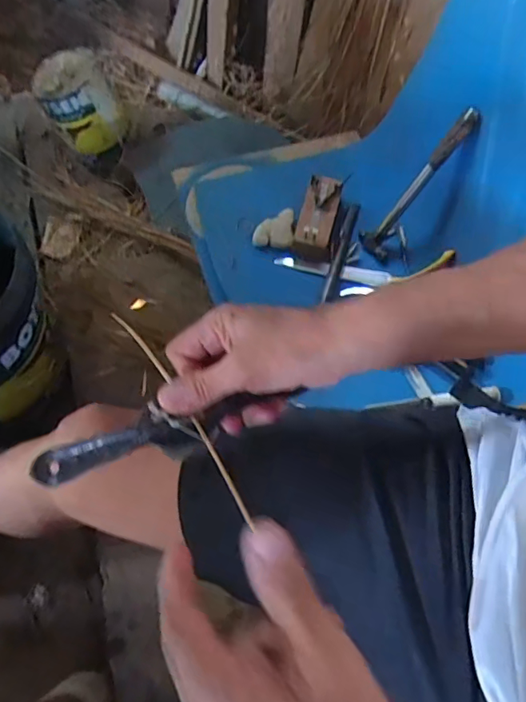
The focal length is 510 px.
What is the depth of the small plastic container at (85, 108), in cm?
114.8
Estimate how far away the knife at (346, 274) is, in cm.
79.2
